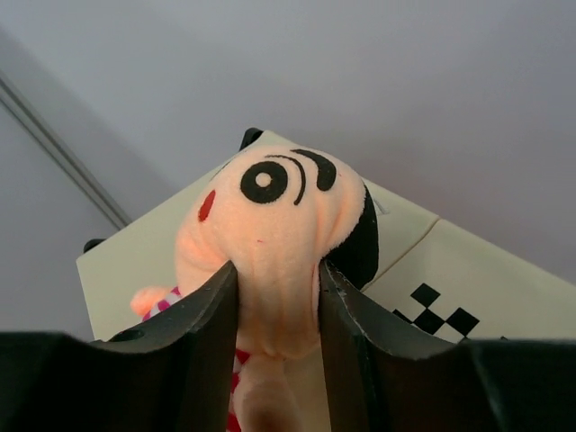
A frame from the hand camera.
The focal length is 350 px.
Looking through the camera, pixel [339, 262] is about 6 inches away.
A straight line from pixel [506, 53] to pixel [412, 342] would be 13 inches long.
The image puts pixel [506, 53] at a depth of 12 inches.
In this image, the depth of pixel [398, 18] is roughly 13 inches.
